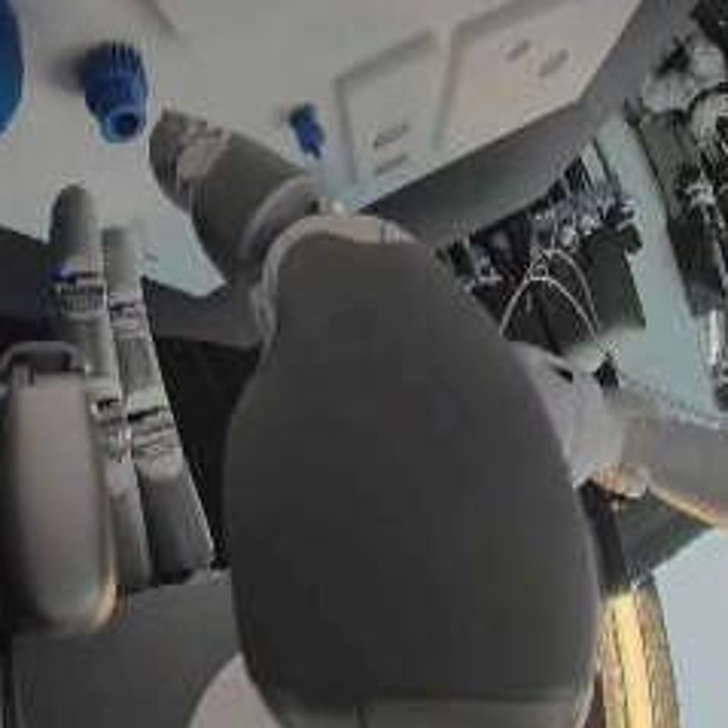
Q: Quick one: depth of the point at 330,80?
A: 17.8 cm
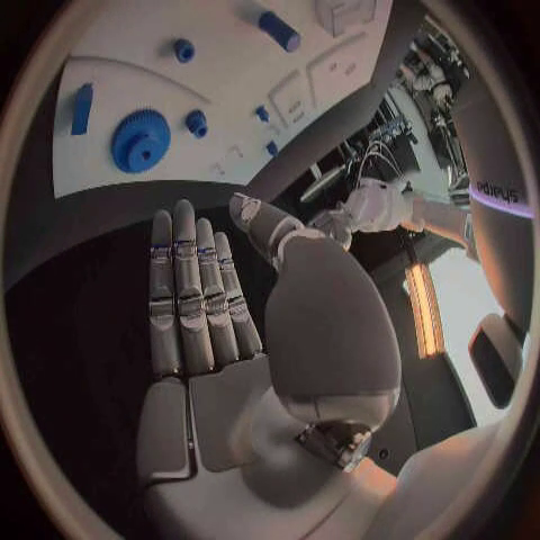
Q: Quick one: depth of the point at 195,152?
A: 17.6 cm
